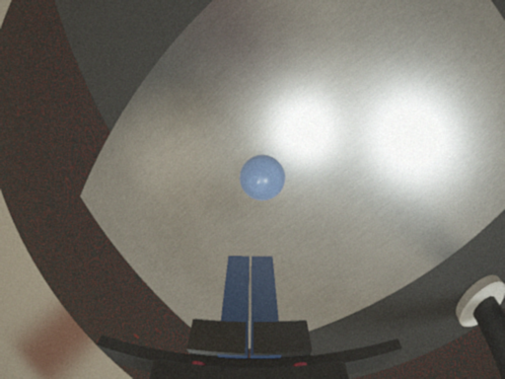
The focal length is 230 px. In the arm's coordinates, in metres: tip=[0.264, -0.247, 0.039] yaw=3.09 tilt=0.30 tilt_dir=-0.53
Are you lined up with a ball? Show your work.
Ball: at (262, 177)
Spot straight below the gripper: (284, 194)
Error right in the picture ≈ -0.013 m
Error up in the picture ≈ 0.028 m
Picture right, in the arm's axes = (cos(yaw), sin(yaw)) = (cos(3.09), sin(3.09)) = (-0.999, 0.052)
Picture up, in the arm's axes = (-sin(yaw), cos(yaw)) = (-0.052, -0.999)
Move = error right × picture right + error up × picture up = -0.013 × (-0.999, 0.052) + 0.028 × (-0.052, -0.999) = (0.012, -0.029) m
Target = tip + move = (0.264, -0.247) + (0.012, -0.029) = (0.276, -0.276) m
Length of the move = √(0.012² + (-0.029)²) = 0.031 m
Lined up (within 0.02 m)? 0.031 ≥ 0.02, so no
